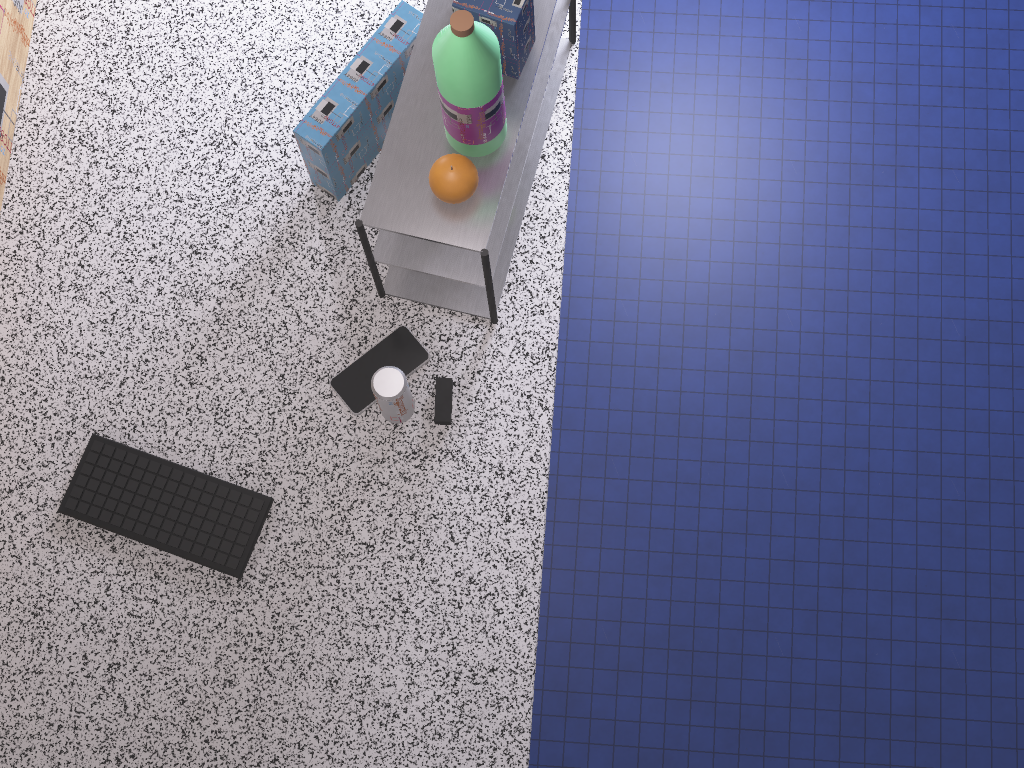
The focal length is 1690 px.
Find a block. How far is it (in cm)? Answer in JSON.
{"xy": [443, 401], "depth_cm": 257.7}
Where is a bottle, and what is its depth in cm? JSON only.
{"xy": [470, 85], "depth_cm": 218.3}
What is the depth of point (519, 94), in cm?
241.9
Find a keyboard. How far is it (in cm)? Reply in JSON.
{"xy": [166, 505], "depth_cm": 255.0}
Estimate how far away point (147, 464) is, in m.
2.57
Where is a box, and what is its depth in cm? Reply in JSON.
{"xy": [358, 106], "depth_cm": 253.2}
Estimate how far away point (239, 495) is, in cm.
254.7
